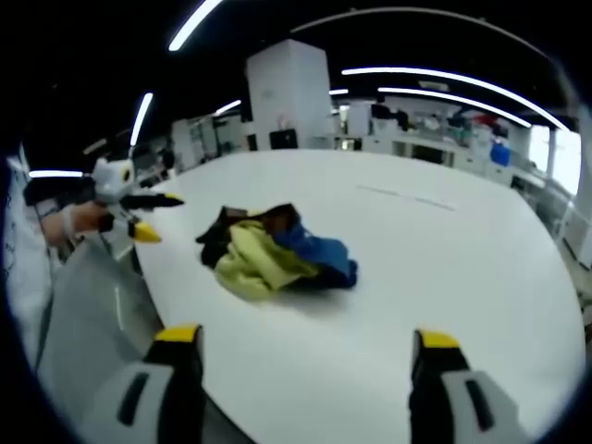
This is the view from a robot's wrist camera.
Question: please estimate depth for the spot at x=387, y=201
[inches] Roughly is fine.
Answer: ~18in

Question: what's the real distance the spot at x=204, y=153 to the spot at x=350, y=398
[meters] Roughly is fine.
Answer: ~6.32m

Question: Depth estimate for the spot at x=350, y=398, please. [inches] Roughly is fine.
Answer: ~5in

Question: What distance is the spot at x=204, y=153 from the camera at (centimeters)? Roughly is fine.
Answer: ~492cm

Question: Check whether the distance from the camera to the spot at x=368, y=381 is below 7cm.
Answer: No

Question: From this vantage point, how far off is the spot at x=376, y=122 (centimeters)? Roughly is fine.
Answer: ~205cm

